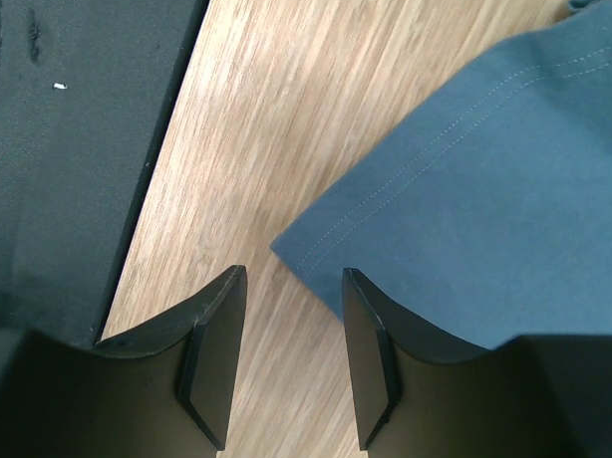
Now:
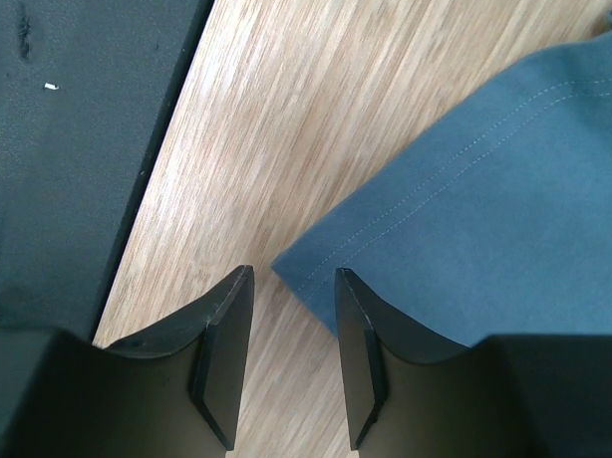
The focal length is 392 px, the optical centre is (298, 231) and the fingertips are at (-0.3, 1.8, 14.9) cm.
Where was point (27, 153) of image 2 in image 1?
[39, 150]
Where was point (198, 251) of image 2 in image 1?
[202, 236]
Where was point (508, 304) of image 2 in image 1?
[492, 275]
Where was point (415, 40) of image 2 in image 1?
[394, 32]
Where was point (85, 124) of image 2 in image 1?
[92, 120]
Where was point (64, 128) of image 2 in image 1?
[73, 125]
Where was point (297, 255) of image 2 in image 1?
[294, 236]
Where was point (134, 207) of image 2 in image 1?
[140, 197]
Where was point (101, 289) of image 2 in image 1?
[111, 276]
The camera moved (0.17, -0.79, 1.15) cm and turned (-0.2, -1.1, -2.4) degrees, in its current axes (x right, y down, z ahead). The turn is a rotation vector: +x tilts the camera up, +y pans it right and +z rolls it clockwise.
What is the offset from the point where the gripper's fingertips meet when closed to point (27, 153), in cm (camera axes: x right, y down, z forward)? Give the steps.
Same point in image 1: (39, 150)
Lens distortion: small
With the camera's turn undone = (39, 150) rotated by (0.2, 1.1, 2.4) degrees = (53, 139)
Disparity in x = 53 − 27 = 26 px
Pixels from centre = 53 − 298 = -245 px
Depth = (focal length × move right − pixels from centre × move ahead) ÷ disparity = (392 × 0.17 − (-245) × 1.15) ÷ 26 = (66.64 − (-281.75)) ÷ 26 = 348.39 ÷ 26 = 13.4 cm
Right of the camera = (x − centre x) × depth ÷ focal length = (27 − 298) × 13.4 ÷ 392 = -9.3 cm
Down from the camera = (y − centre y) × depth ÷ focal length = (153 − 231) × 13.4 ÷ 392 = -2.7 cm
Offset = (right, down, depth) − fingertips = (-9.3, -2.7, 13.4) − (-0.3, 1.8, 14.9) = (-9.0, -4.5, -1.5) cm
Between the fingers? no
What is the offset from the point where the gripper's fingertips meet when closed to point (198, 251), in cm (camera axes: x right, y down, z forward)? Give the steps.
Same point in image 1: (202, 236)
Lens distortion: small
With the camera's turn undone = (202, 236) rotated by (0.2, 1.1, 2.4) degrees = (210, 231)
Disparity in y = 231 − 251 = -20 px
Pixels from centre = 231 − 231 = 0 px
Depth = (focal length × move down − pixels from centre × move ahead) ÷ disparity = (392 × (-0.79) − 0 × 1.15) ÷ (-20) = (-309.68 − 0) ÷ (-20) = -309.68 ÷ (-20) = 15.5 cm
Right of the camera = (x − centre x) × depth ÷ focal length = (198 − 298) × 15.5 ÷ 392 = -4.0 cm
Down from the camera = (y − centre y) × depth ÷ focal length = (251 − 231) × 15.5 ÷ 392 = 0.8 cm
Offset = (right, down, depth) − fingertips = (-4.0, 0.8, 15.5) − (-0.3, 1.8, 14.9) = (-3.7, -1.0, 0.6) cm
Between the fingers? maybe
